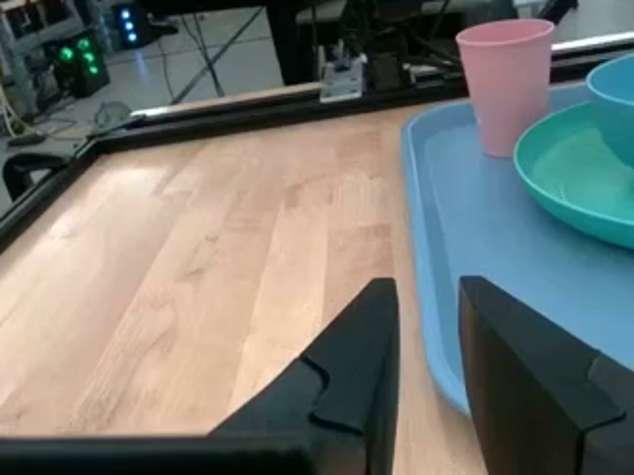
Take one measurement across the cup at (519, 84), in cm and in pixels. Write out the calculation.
True size ≈ 6.6 cm
Endpoints: (471, 96), (548, 78)
Apparent size = √((548 - 471)² + (96 - 78)²) = 79 px
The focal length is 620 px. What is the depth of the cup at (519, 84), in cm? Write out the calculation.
Depth = focal length · true size / apparent size = 620 · 6.6 / 79 = 51.8 cm
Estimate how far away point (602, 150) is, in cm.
50.3
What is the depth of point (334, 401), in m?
0.064
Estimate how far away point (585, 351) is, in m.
0.076
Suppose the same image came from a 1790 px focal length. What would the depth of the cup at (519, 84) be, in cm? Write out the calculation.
Depth = focal length · true size / apparent size = 1790 · 6.6 / 79 = 149.5 cm
